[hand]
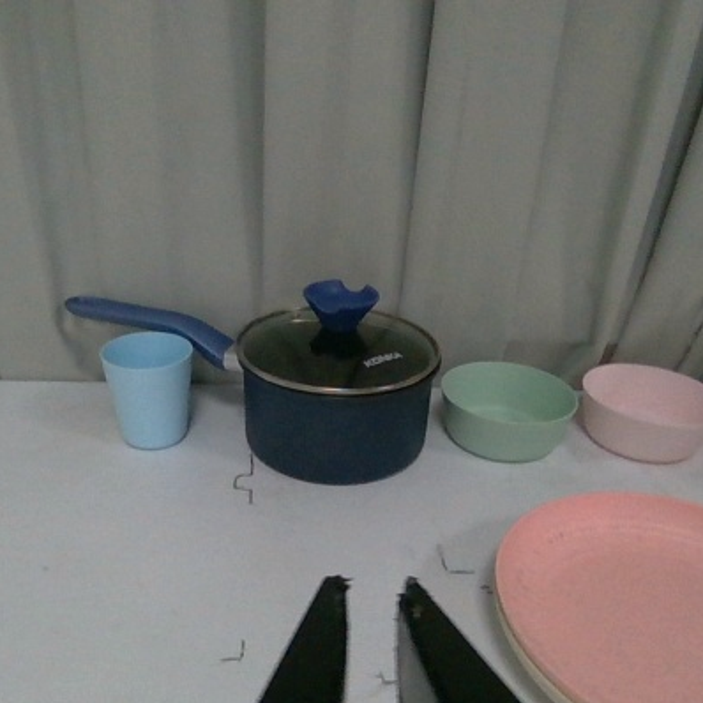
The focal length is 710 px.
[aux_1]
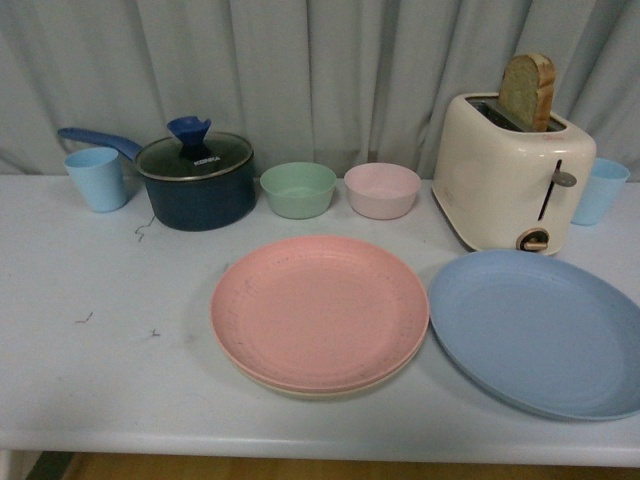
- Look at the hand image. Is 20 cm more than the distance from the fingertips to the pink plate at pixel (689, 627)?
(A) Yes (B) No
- (B) No
